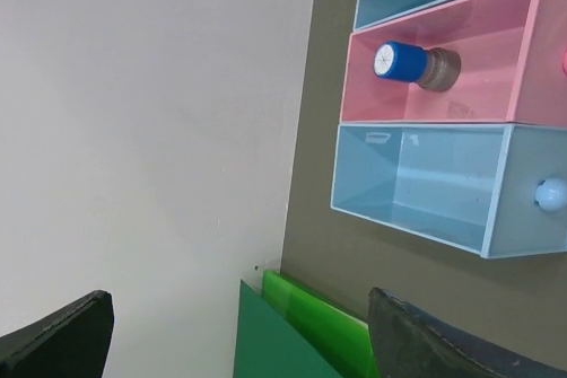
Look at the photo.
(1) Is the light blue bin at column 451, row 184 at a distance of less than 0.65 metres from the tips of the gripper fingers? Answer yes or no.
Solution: Yes.
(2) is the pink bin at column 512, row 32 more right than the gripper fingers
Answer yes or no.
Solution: Yes.
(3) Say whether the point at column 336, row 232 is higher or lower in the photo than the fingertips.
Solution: Higher.
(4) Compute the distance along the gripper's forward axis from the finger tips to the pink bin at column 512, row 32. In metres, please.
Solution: 0.229 metres.
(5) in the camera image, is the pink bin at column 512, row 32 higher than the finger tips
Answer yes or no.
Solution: Yes.
